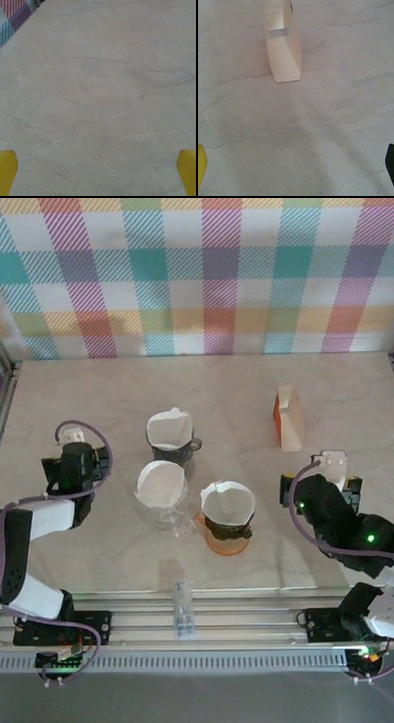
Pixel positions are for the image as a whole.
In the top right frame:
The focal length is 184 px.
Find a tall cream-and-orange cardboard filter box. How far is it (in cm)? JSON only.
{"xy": [283, 41], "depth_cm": 31.4}
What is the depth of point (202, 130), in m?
0.295
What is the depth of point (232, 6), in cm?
48.5
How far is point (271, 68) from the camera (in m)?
0.338
